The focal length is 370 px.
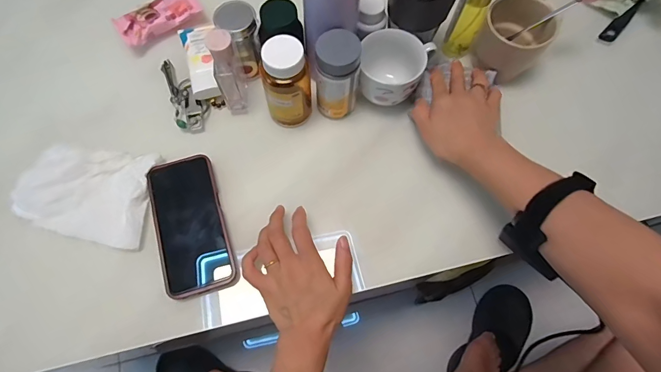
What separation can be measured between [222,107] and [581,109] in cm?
52.9

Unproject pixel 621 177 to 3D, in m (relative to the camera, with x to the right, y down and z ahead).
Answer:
(0.427, -0.012, 0.554)

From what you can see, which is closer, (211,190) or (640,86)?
(211,190)

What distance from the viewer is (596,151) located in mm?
570

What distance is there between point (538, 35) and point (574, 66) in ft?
0.344

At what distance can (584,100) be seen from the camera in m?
0.565

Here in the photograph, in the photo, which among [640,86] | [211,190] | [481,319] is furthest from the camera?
[481,319]

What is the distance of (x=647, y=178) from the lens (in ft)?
1.759

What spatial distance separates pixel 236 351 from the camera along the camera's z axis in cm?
79.4

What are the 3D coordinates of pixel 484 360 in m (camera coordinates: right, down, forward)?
(0.282, 0.319, 0.675)

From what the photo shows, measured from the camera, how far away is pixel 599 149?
566mm

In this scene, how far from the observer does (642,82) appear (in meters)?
0.548

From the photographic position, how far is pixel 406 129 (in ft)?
1.727

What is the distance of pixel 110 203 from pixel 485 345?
0.682m

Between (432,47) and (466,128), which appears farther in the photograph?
(432,47)

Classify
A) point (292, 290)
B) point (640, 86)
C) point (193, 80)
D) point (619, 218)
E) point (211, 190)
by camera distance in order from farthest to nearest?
point (640, 86) > point (193, 80) > point (211, 190) > point (292, 290) > point (619, 218)

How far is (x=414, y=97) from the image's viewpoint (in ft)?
1.612

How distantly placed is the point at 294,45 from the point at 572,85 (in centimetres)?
43.2

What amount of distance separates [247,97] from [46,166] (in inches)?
10.06

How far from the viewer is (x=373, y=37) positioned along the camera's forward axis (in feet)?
1.516

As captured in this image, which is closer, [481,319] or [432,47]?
[432,47]

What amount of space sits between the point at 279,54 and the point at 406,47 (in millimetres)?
164

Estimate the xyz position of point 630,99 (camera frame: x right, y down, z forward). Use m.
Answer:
(0.434, -0.125, 0.549)
